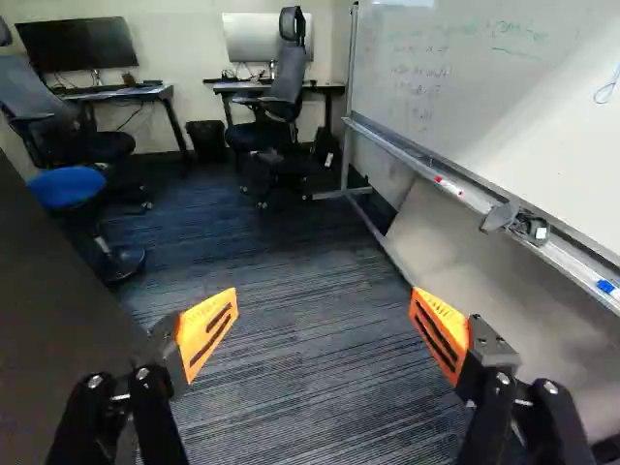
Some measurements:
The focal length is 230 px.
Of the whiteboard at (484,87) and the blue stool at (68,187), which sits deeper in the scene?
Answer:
The blue stool is more distant.
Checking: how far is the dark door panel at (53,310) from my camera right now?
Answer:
About 1.9 feet from the camera.
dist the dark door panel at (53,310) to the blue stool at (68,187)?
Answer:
Close to 2.2 feet.
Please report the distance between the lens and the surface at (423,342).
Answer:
Its depth is about 3.5 feet.
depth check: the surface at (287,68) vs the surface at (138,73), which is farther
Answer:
The surface at (138,73), by depth.
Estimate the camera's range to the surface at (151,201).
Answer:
Roughly 6.5 feet.
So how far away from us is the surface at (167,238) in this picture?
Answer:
5.2 feet.
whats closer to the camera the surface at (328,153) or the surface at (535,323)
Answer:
The surface at (535,323), by the look of it.
